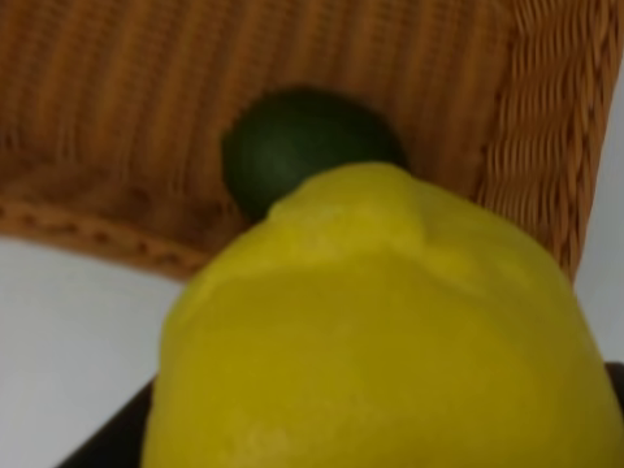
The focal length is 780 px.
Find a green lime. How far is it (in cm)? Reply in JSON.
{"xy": [306, 144], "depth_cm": 29.1}
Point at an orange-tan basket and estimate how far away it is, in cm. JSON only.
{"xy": [109, 35], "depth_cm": 36.3}
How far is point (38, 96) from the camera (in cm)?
35.0
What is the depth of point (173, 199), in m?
0.337
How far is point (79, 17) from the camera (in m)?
0.362
